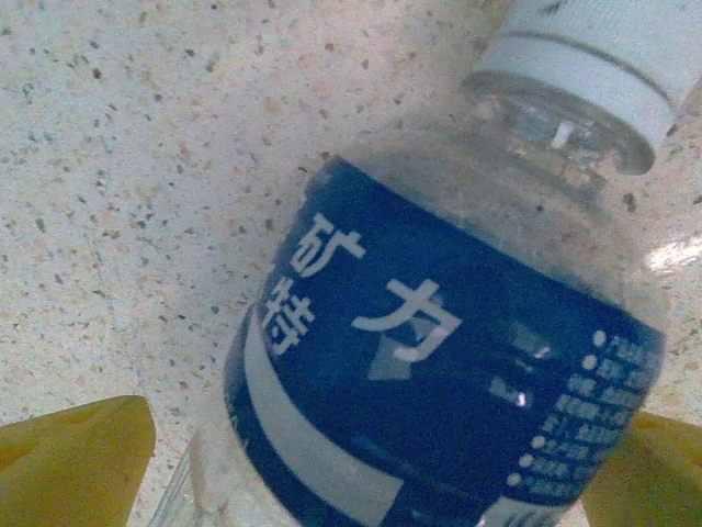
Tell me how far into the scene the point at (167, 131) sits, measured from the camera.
I'd estimate 11 centimetres.
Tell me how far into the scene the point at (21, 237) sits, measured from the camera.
I'd estimate 14 centimetres.
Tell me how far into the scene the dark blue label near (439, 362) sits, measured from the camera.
I'd estimate 5 centimetres.
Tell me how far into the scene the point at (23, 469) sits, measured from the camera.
I'd estimate 6 centimetres.
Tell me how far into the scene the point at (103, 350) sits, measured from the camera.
I'd estimate 15 centimetres.
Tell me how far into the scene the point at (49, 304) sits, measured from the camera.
I'd estimate 15 centimetres.
